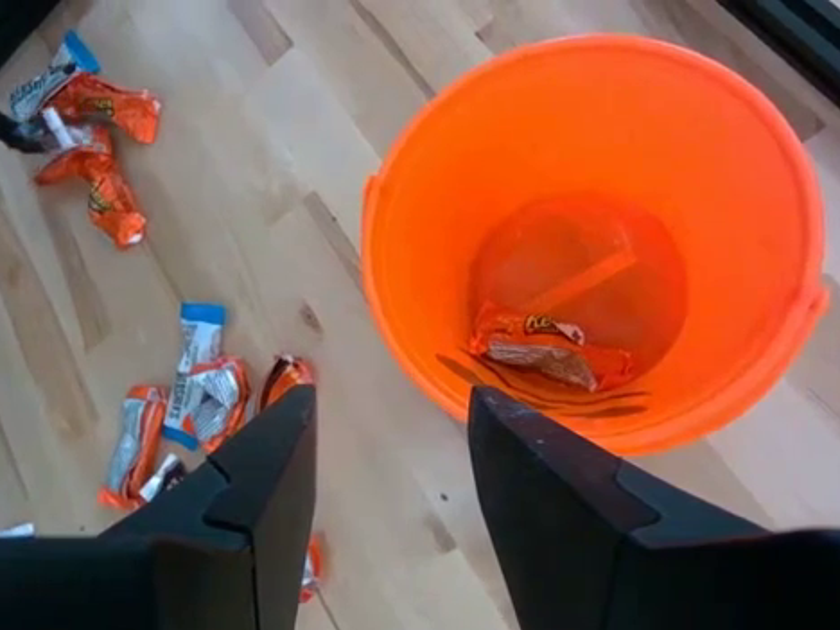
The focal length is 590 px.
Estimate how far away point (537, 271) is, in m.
0.31
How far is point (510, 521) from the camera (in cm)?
8.5
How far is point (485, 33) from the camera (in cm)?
34.2
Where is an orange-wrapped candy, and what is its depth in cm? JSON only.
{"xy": [87, 162], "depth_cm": 42.5}
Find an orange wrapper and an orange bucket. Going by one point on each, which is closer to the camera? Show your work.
Orange wrapper: at (90, 99), depth ~ 42.3 cm
Orange bucket: at (593, 191), depth ~ 29.6 cm
Depths: 29.6 < 42.3
Closer to the camera: orange bucket
